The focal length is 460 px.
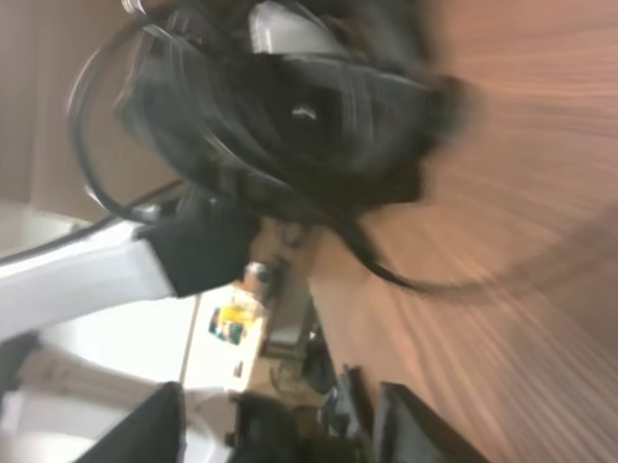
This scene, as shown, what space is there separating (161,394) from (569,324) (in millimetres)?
271

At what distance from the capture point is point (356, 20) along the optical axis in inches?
8.12

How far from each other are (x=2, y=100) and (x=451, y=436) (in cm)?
100.4

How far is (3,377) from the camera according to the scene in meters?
0.35

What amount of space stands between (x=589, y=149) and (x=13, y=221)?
2.79 meters

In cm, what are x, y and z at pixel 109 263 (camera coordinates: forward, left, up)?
(29.9, 13.4, -2.2)

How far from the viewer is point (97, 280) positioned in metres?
0.31

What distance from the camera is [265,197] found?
0.671 ft

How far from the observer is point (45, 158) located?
2.861 feet

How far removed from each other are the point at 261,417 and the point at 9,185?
767 mm

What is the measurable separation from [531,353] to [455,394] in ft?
0.30

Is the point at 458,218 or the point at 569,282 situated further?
the point at 458,218

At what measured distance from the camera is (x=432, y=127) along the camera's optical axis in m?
0.14

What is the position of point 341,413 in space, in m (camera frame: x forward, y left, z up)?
(0.525, -0.037, -0.209)

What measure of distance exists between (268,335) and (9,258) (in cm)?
214.4

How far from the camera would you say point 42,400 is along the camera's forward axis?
363 mm

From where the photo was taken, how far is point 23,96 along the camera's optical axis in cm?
82.8

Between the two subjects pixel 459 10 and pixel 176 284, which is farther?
pixel 459 10

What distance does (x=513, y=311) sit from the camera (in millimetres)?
331

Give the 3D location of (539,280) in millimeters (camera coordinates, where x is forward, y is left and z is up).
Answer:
(313, -155, -33)

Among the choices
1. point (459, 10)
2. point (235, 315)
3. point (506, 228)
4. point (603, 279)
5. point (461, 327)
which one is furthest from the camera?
point (235, 315)

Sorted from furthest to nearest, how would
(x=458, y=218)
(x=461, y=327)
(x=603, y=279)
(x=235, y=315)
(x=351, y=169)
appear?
(x=235, y=315) > (x=458, y=218) > (x=461, y=327) > (x=603, y=279) > (x=351, y=169)
